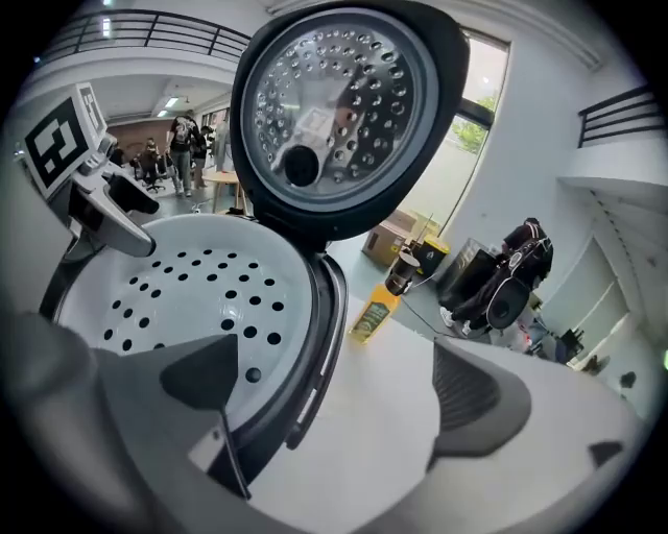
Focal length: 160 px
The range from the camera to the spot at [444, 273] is 199 cm.
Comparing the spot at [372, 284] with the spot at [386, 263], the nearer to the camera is the spot at [372, 284].
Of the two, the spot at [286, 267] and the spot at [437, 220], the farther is the spot at [437, 220].
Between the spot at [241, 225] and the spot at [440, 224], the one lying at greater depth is the spot at [440, 224].
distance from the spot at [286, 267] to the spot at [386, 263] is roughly 208 cm
